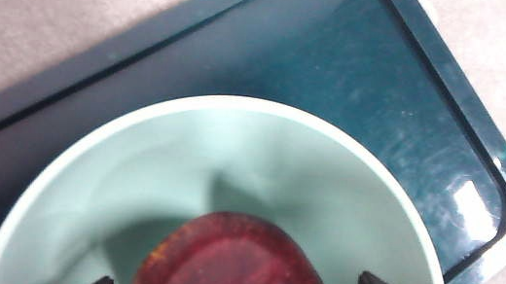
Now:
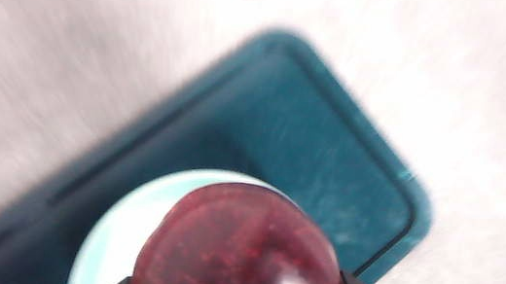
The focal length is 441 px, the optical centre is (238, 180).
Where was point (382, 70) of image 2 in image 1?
[480, 9]
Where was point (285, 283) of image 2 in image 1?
moved
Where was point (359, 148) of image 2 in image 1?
[445, 111]
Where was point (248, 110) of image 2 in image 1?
[296, 38]
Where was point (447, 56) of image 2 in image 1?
out of view
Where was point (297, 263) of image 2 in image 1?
moved
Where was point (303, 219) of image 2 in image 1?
moved
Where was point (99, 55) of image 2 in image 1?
out of view
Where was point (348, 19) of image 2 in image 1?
out of view
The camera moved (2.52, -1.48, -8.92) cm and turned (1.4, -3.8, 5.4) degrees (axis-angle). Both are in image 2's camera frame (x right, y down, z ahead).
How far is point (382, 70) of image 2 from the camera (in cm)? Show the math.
Same point in image 1: (480, 9)
Lens distortion: small
Without the rotation = (480, 9) rotated by (-1.4, 3.8, -5.4) degrees = (499, -9)
Disparity in x = 499 - 382 = 117 px
Pixels from centre = 499 - 238 = 261 px
Depth = (focal length * move right - pixels from centre * move ahead) / disparity = (441 * 2.52 - 261 * (-8.92)) / 117 = (1111.32 - (-2328.12)) / 117 = 3439.44 / 117 = 29.4 cm
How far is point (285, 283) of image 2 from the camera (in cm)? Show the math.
Same point in image 1: it moved, so can't triangulate
Depth: about 9.9 cm
